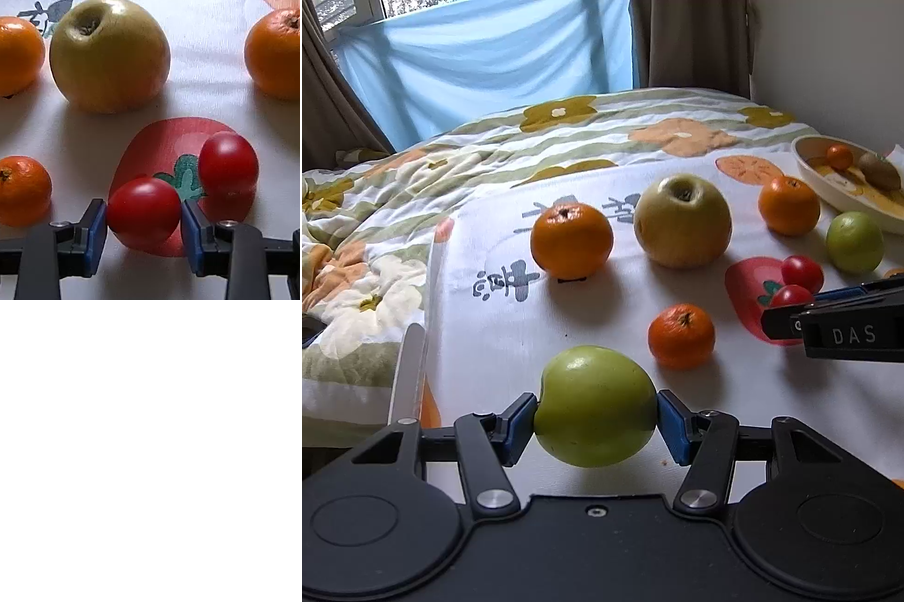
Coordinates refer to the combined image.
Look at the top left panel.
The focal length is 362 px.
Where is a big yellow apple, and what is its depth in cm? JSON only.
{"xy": [110, 55], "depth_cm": 19.2}
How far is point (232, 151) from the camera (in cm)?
17.1
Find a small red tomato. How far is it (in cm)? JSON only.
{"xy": [143, 211], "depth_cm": 13.2}
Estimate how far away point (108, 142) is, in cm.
21.6
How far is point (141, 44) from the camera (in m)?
0.196
